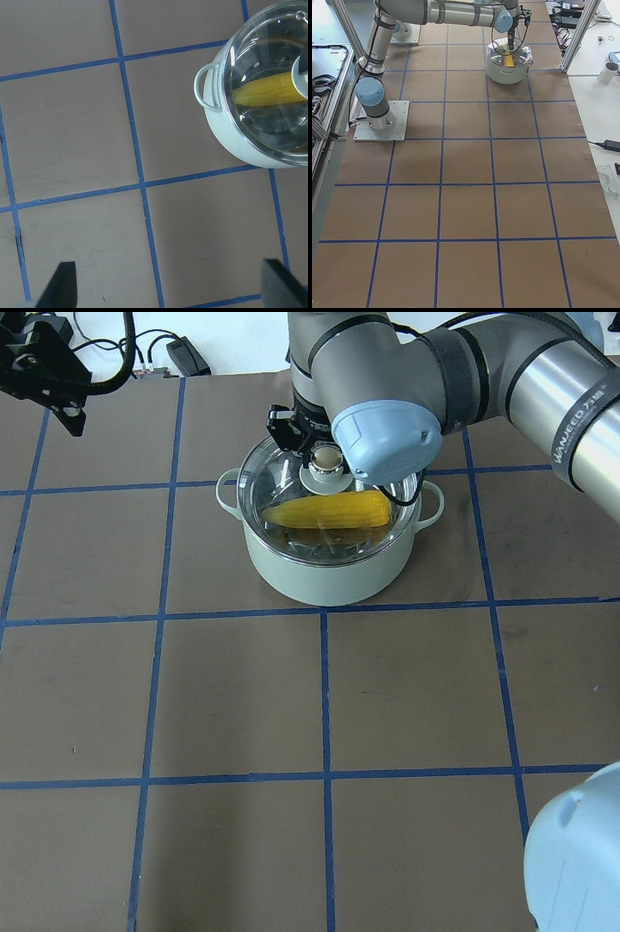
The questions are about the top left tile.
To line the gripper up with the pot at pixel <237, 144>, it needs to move 5.3 in to the right.
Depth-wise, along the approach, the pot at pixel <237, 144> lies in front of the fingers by 12.4 in.
